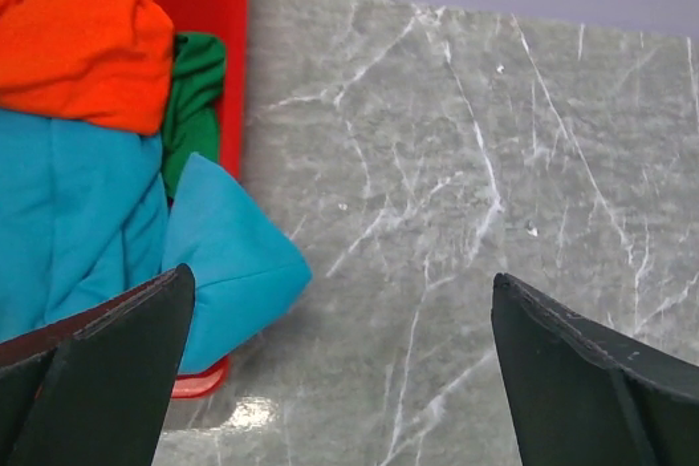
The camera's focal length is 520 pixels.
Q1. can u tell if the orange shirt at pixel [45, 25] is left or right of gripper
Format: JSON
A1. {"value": "left"}

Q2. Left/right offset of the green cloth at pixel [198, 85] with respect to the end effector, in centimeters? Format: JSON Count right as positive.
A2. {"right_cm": -13.7}

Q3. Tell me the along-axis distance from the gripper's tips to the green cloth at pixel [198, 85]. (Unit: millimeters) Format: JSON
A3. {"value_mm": 285}

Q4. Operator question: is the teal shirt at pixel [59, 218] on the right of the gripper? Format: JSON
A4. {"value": false}

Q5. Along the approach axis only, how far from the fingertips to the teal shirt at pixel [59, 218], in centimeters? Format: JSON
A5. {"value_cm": 14.8}

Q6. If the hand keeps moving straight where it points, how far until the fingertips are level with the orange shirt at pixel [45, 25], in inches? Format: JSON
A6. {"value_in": 10.9}

